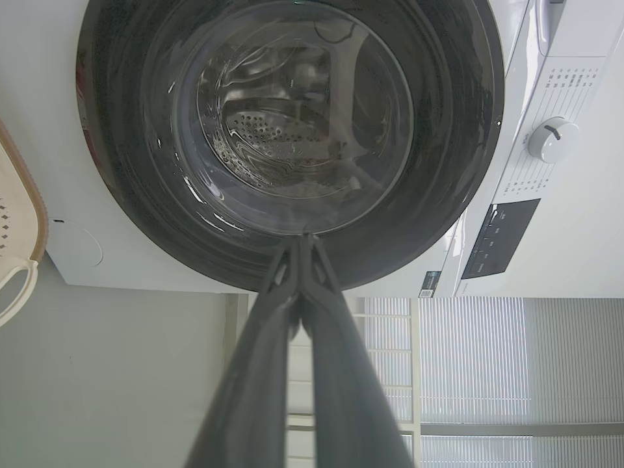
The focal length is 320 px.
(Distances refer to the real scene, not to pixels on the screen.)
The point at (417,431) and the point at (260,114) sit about 1.993 meters from each other.
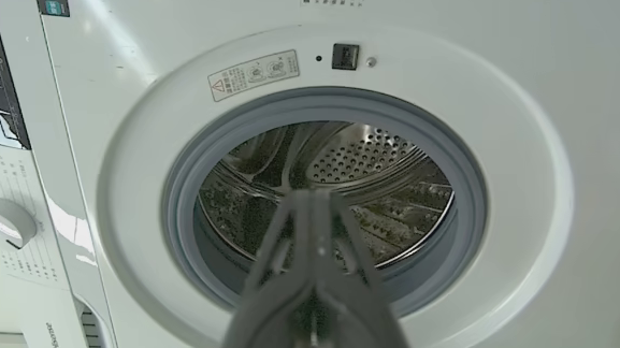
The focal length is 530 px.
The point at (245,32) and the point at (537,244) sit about 0.384 meters from each other.
